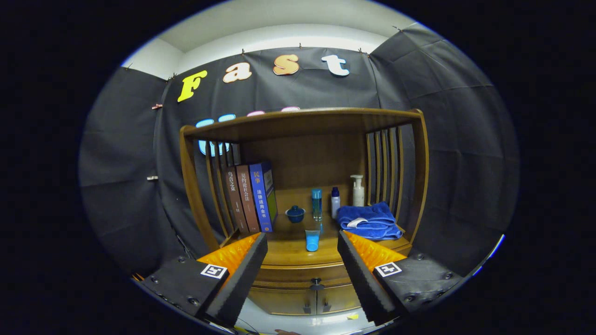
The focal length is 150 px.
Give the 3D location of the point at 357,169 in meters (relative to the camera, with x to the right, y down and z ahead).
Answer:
(0.246, -0.023, 0.637)

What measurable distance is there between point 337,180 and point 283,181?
9.26 inches

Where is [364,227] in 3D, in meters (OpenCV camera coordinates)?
(0.188, 0.184, 0.402)

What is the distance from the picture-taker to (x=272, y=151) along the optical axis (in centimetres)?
63.2

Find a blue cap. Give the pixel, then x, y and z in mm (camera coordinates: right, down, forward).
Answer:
[335, 191], at (134, 84, 592)

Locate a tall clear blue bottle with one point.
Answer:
(316, 204)

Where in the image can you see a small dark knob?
(316, 281)

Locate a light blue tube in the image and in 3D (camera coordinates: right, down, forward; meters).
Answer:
(312, 239), at (0.035, 0.245, 0.449)

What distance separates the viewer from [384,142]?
503 millimetres

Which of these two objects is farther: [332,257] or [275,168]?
[275,168]

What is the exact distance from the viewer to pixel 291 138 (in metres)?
0.623

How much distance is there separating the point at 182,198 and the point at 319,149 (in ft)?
3.988

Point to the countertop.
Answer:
[288,246]

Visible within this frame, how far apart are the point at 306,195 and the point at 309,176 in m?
0.098

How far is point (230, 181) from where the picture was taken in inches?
19.84

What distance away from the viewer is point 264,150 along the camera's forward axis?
0.632 meters

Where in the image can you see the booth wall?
(121, 177)

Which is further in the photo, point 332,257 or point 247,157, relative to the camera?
point 247,157

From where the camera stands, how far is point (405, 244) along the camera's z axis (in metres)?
0.331

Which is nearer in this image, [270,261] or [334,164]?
[270,261]

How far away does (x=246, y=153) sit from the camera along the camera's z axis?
0.635 m

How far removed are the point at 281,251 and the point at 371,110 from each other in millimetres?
507

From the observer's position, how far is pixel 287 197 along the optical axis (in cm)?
66.4
